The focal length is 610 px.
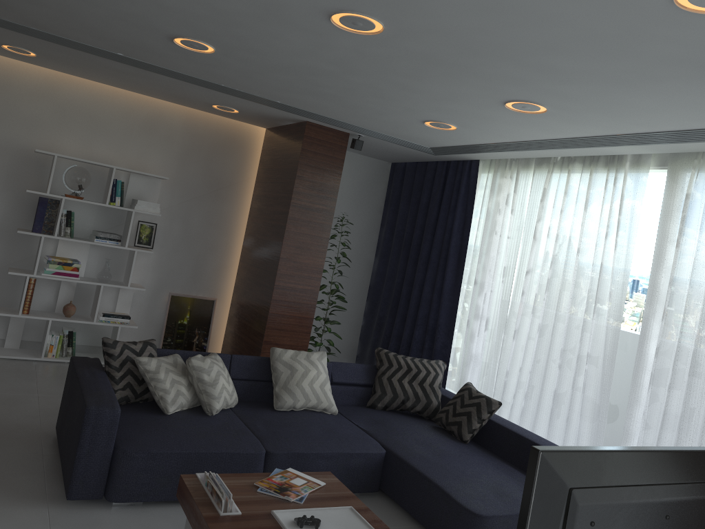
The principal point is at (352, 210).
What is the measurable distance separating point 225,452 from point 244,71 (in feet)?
7.90

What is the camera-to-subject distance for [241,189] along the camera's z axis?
6.47 metres

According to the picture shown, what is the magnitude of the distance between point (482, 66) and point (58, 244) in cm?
434

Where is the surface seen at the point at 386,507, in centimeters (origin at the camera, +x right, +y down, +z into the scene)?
(21, 182, 373)

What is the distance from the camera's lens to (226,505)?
260 cm

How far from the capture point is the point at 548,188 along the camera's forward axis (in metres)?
5.09

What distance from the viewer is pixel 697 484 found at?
3.75 feet

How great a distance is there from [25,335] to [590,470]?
5.70 meters

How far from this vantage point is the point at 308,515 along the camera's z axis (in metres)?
2.66

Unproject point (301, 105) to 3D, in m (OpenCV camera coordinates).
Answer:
(-0.41, -0.84, 4.89)

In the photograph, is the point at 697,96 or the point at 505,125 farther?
the point at 505,125

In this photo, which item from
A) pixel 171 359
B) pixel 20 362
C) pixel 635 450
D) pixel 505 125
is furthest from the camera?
pixel 20 362

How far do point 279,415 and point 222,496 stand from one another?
4.87 feet

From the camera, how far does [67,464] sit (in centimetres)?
317

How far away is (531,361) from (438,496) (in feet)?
6.22

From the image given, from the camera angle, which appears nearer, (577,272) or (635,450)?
(635,450)

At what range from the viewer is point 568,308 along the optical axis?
467 cm

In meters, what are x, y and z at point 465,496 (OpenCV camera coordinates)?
(0.62, 1.58, 3.36)

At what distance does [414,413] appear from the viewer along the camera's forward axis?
15.8 feet

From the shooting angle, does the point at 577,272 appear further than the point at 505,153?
No

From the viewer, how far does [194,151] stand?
20.4 ft

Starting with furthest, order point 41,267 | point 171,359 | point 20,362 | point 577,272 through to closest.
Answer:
point 41,267, point 20,362, point 577,272, point 171,359

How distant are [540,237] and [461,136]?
1.09 m
